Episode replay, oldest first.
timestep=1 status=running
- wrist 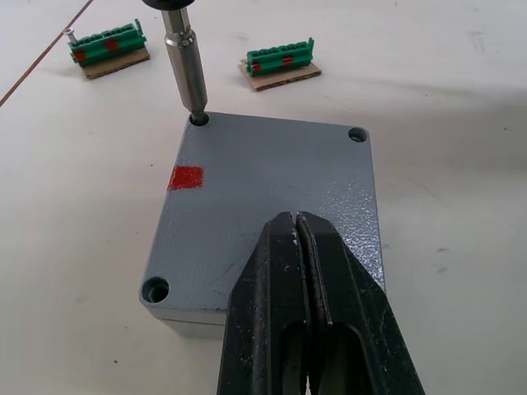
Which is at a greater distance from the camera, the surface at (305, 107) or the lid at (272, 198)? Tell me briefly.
The surface at (305, 107).
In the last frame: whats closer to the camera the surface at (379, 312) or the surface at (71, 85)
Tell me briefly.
The closer one is the surface at (379, 312).
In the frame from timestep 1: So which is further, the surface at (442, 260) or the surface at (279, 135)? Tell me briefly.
I think the surface at (442, 260).
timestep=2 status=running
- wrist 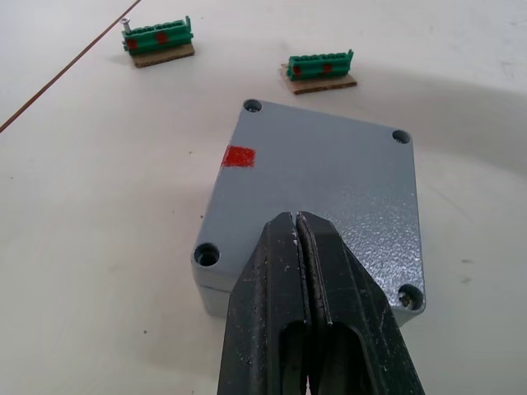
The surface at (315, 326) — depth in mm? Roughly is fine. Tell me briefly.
Close to 60 millimeters.
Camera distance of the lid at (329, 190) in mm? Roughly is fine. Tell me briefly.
Maybe 114 millimeters.
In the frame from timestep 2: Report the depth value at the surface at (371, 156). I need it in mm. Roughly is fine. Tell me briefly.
It's 125 millimeters away.
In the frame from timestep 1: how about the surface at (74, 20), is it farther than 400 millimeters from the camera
no
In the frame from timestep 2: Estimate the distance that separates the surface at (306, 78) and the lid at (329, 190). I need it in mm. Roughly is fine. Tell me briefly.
My estimate is 145 millimeters.
